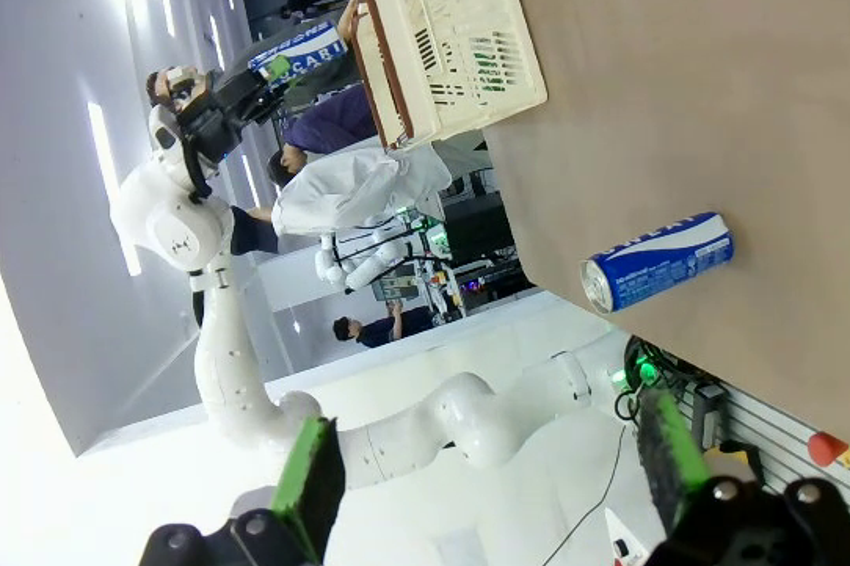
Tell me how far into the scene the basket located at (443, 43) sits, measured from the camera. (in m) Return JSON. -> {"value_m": 0.711}
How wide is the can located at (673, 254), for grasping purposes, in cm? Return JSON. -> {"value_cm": 5.0}
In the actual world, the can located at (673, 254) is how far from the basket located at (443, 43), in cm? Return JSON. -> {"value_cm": 43.8}
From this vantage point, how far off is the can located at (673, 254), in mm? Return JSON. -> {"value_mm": 464}
